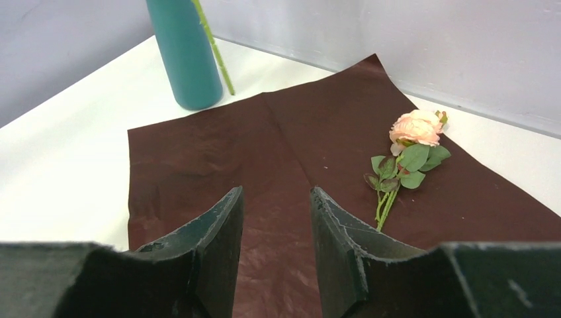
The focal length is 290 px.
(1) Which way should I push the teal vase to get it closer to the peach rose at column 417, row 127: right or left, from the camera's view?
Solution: right
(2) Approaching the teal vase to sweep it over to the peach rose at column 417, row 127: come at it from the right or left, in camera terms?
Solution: left
